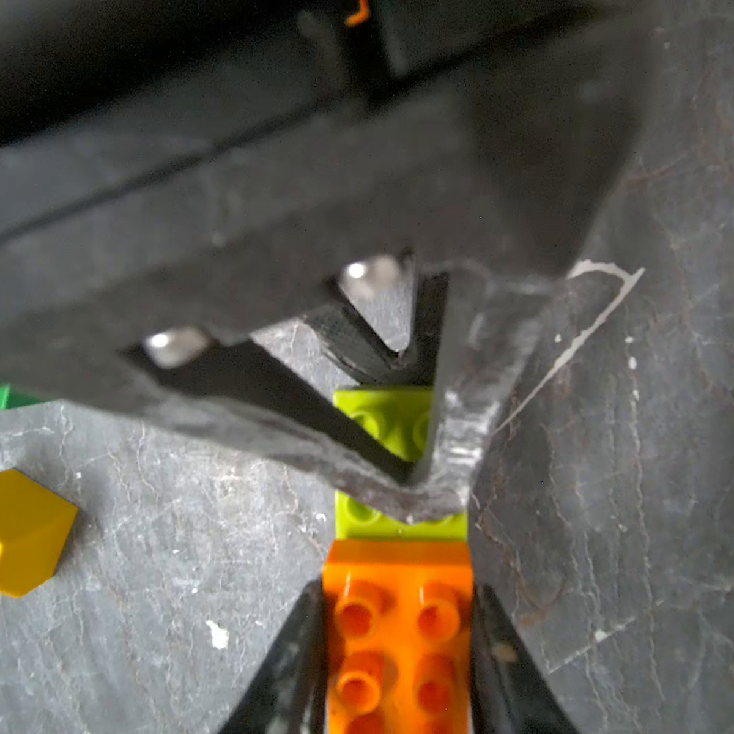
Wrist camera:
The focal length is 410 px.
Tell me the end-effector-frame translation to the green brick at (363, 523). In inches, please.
0.4 in to the left, 0.7 in up, 0.2 in forward
